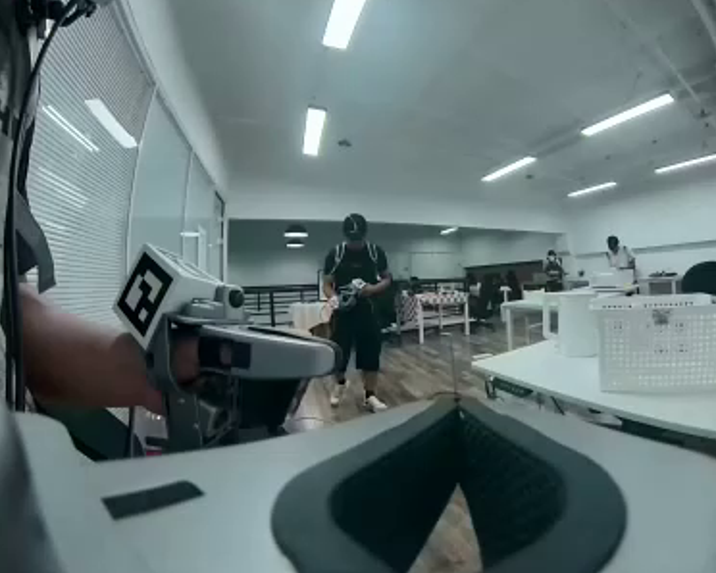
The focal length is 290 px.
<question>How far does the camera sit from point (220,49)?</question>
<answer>The camera is 2.80 metres from point (220,49).</answer>
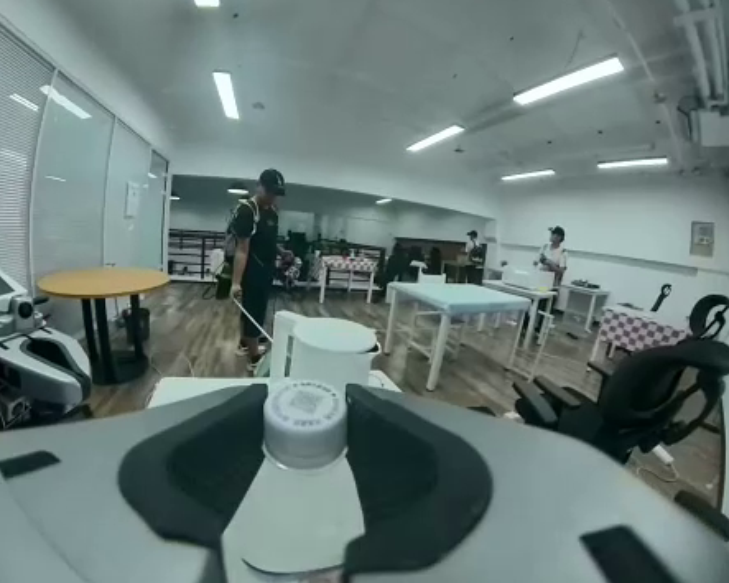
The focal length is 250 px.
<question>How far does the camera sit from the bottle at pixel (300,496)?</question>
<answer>The camera is 0.32 metres from the bottle at pixel (300,496).</answer>
